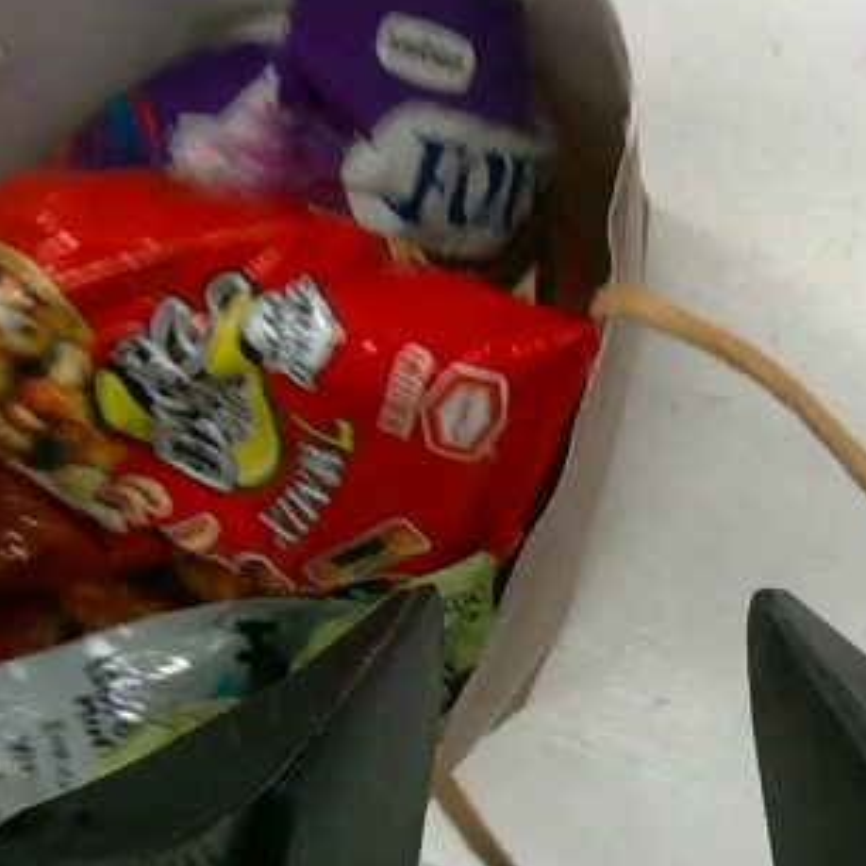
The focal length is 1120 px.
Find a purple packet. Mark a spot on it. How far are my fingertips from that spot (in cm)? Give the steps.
Where the fingertips would meet: at (592, 616), depth ≈ 14.9 cm
Purple packet: at (406, 52), depth ≈ 21.3 cm
Forward = object depth − fingertip depth = 21.3 − 14.9 = 6.4 cm
Right of the fingertips ≈ -3.6 cm
Down from the fingertips ≈ -10.0 cm
Total distance = √(forward² + right² + down²) = √(6.4² + (-3.6)² + (-10.0)²) = 12.4 cm
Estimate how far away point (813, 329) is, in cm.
42.3
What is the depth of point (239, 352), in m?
0.184
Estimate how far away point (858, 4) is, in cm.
41.9
